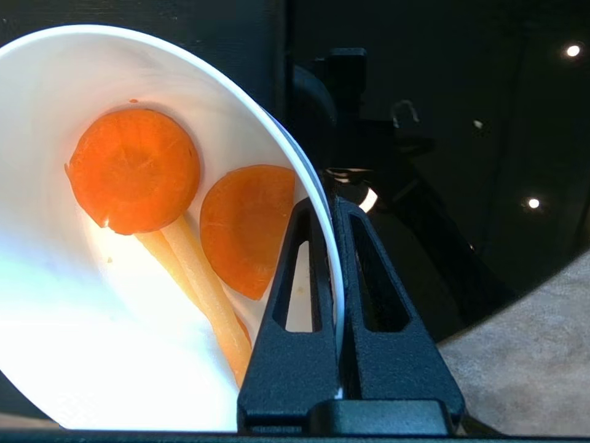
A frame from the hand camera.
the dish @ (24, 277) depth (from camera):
0.136 m.
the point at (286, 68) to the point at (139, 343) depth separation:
0.056 m.
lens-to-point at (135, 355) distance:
0.151 m.
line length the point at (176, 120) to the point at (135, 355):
0.089 m.
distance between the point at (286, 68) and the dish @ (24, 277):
0.153 m.
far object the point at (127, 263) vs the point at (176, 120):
The point at (127, 263).
